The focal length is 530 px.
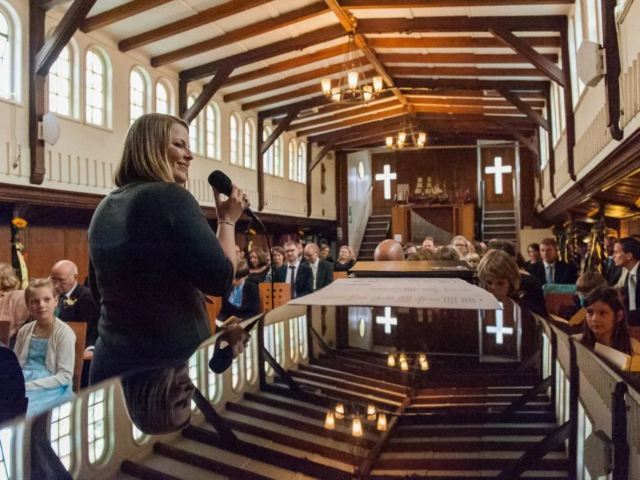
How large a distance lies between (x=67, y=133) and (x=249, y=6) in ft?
11.3

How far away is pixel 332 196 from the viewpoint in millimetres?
19573

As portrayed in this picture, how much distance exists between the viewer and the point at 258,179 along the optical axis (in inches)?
548

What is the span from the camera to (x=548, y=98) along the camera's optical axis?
36.6 feet

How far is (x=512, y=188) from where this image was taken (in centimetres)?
1826

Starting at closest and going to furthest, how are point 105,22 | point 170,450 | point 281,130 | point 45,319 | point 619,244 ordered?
point 170,450, point 45,319, point 619,244, point 105,22, point 281,130

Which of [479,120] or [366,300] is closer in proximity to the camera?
[366,300]

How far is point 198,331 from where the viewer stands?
1.36 metres

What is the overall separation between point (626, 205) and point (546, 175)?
448cm

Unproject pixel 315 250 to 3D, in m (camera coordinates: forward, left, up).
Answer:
(7.37, 0.06, -0.15)

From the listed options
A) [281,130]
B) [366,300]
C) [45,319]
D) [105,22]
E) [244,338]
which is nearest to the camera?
[244,338]

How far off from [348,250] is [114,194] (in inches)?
304

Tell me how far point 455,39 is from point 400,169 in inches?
411

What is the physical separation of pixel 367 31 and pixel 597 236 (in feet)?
17.2

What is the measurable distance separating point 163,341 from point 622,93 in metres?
5.78

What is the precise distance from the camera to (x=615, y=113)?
546cm

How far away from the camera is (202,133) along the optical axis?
39.2ft

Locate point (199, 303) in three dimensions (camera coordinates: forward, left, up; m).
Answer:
(1.40, 0.31, -0.17)

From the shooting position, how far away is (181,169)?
1590 mm

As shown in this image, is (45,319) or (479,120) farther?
(479,120)

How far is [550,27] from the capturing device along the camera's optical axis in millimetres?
8191

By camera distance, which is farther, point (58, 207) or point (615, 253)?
point (58, 207)

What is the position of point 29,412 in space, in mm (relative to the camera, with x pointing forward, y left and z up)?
(2631, 1408, -836)
